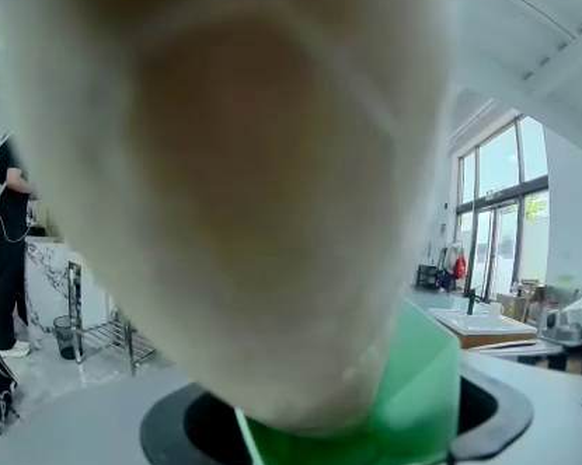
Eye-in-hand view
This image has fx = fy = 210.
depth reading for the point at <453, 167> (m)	5.4
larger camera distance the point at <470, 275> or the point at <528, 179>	point at <470, 275>
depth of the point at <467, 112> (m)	3.9
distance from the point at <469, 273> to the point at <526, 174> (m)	2.9
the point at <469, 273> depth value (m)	4.2
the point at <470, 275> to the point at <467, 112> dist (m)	4.4
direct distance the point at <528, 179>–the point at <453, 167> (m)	3.0
